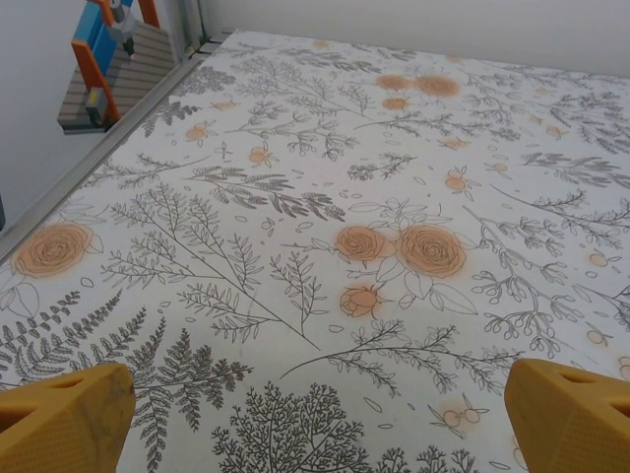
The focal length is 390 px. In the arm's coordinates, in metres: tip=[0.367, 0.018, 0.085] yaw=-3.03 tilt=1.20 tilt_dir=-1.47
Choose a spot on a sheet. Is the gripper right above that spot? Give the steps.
Sheet: pixel (320, 253)
Going straight down, the gripper lands at: (312, 464)
Error right in the image ≈ 0.004 m
Error up in the image ≈ 0.107 m
Image right, in the arm's axes = (cos(yaw), sin(yaw)) = (cos(-3.03), sin(-3.03)) = (-0.994, -0.111)
Image up, in the arm's axes = (-sin(yaw), cos(yaw)) = (0.111, -0.994)
Move = error right * image right + error up * image up = 0.004 * (-0.994, -0.111) + 0.107 * (0.111, -0.994) = (0.008, -0.107) m
Target = tip + move = (0.367, 0.018) + (0.008, -0.107) = (0.375, -0.089) m
Distance to move = sqrt(0.008^2 + (-0.107)^2) = 0.107 m
Lined up (within 0.02 m)? 0.107 >= 0.02, so no
